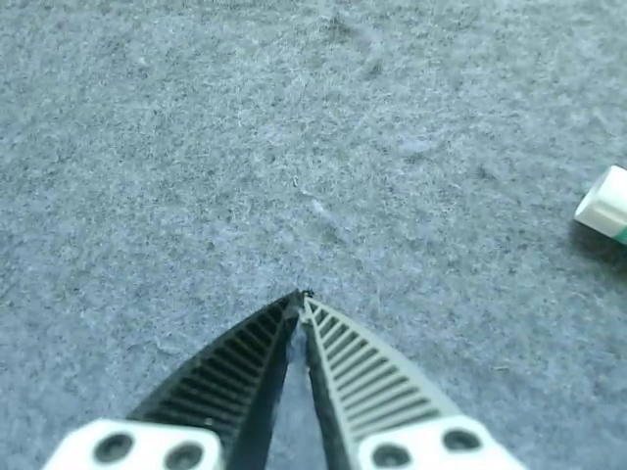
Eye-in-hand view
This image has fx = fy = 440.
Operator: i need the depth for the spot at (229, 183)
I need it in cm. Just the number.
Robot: 18.6
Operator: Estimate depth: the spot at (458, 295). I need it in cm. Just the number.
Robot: 15.4
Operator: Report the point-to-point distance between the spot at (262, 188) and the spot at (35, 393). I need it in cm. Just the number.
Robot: 13.0
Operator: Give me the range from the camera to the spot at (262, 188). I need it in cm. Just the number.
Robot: 18.2
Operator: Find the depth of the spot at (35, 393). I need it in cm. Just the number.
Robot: 18.8
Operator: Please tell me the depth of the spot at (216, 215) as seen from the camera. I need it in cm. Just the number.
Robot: 18.5
